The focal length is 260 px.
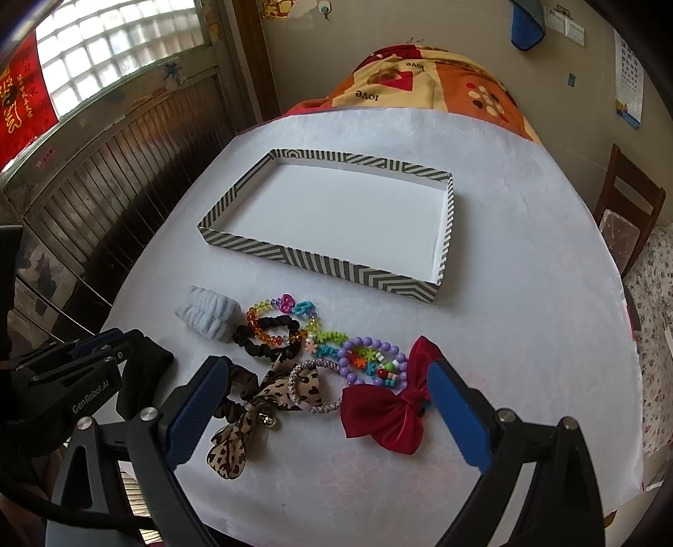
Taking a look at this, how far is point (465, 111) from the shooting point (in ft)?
1.453

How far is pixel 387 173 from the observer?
0.407 meters

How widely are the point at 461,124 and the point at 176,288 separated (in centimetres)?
60.2

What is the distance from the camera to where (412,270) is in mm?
299

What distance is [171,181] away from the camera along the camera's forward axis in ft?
1.675

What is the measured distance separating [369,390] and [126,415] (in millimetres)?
267

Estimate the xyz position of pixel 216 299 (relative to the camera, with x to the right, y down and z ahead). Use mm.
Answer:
(-125, 26, 249)

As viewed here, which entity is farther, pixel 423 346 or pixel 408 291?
pixel 408 291

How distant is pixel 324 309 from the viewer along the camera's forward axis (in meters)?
0.279

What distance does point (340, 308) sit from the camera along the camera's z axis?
27.9 cm

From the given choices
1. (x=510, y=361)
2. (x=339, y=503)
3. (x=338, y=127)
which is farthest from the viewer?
(x=338, y=127)

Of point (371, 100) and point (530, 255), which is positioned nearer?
point (530, 255)

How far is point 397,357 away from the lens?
22.8 cm

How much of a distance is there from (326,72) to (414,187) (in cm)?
61.1

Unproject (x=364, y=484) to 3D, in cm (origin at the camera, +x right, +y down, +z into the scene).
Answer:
(2.8, 18.5, 17.2)

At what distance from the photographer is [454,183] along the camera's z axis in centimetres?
40.0

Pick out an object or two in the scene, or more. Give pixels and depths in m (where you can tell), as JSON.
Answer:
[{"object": "white-covered table", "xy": [527, 337], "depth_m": 0.237}, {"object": "pale blue fluffy band", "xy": [208, 318]}, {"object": "leopard-print bow", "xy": [252, 417], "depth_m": 0.199}, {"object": "purple bead bracelet", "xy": [373, 358]}, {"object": "black scrunchie", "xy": [263, 341], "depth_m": 0.256}, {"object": "pink braided hair tie", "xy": [313, 387]}]

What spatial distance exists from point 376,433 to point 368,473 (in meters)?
0.044
